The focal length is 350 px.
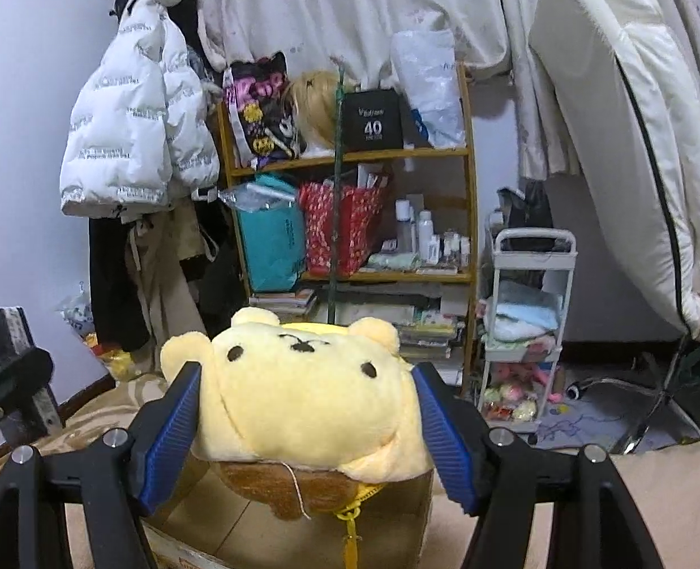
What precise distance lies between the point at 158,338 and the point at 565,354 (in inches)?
57.66

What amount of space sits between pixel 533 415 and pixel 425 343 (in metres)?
0.394

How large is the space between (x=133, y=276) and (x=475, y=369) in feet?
3.572

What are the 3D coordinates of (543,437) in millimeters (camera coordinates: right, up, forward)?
(561, -430, 814)

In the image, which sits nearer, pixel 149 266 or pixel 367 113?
pixel 367 113

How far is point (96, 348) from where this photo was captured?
93.5 centimetres

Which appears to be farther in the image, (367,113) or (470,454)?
(367,113)

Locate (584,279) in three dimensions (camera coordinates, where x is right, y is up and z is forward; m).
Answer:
(0.834, 0.010, 1.034)

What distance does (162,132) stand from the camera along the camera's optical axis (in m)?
0.716

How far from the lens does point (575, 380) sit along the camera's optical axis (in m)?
1.005

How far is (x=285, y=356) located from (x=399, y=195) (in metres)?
1.085

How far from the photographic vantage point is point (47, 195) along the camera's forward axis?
835 mm

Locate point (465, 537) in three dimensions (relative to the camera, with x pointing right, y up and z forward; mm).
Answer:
(117, -237, 254)

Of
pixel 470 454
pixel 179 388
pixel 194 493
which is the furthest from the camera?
pixel 194 493

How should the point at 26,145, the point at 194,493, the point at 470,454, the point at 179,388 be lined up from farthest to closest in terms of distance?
1. the point at 26,145
2. the point at 194,493
3. the point at 179,388
4. the point at 470,454

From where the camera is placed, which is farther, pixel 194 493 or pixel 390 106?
pixel 390 106

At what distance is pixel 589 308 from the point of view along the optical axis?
3.466ft

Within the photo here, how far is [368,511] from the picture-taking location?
0.293m

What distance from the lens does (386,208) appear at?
1058 millimetres

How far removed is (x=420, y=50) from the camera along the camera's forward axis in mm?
742

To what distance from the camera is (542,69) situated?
2.456 ft

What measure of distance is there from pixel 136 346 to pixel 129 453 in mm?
1129

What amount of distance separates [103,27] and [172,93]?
755 mm
